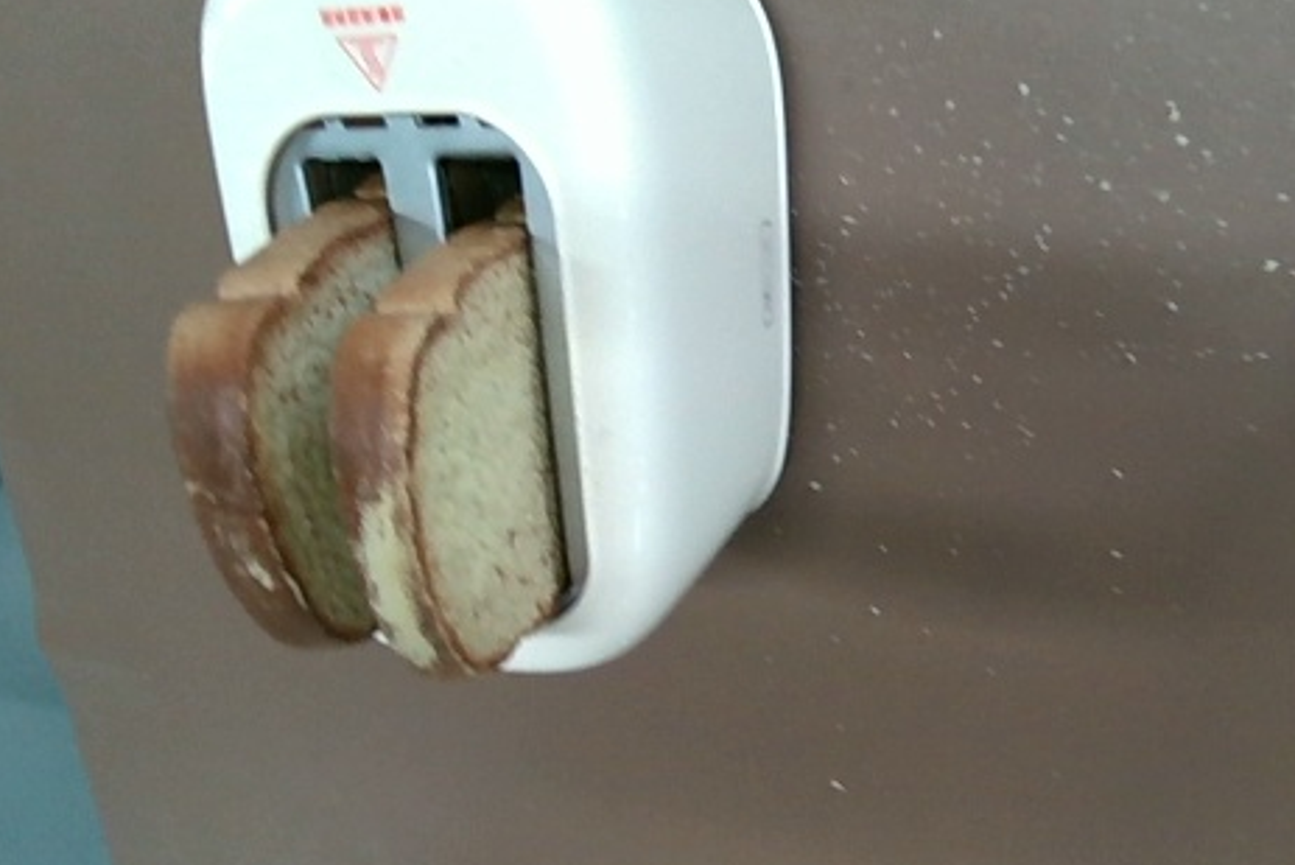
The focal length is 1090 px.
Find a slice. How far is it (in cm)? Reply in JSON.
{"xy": [253, 351], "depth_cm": 24.8}
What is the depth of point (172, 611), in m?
0.60
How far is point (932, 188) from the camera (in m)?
0.41
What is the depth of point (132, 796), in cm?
67.4
